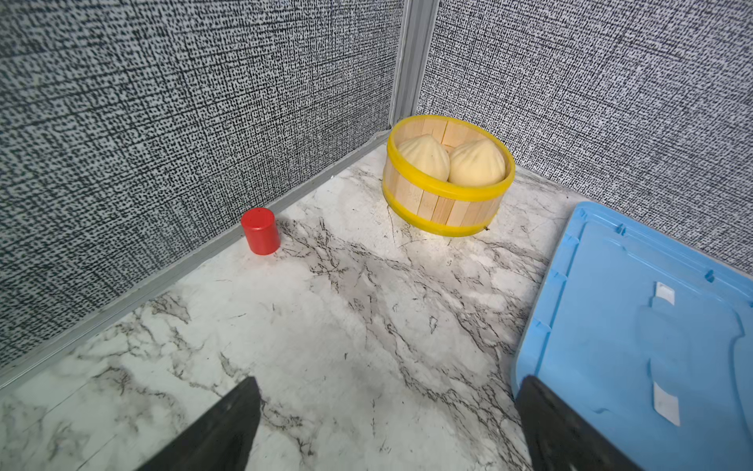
Relative to the red cup at <257, 221>, the yellow steamer basket at <451, 210> is, in the camera's directions, 195 mm to the right, 15 mm up and 50 mm forward.
In image terms, the vertical direction the red cup must move to reach the blue lid is down.
The correct sideways move for the gripper to avoid the blue lid is to the left.
